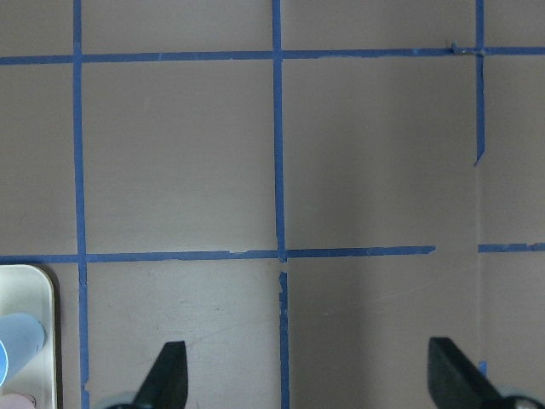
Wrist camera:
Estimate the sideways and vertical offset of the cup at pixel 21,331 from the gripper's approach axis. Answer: left: 292 millimeters; down: 110 millimeters
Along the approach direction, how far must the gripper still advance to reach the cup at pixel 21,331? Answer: 257 millimeters
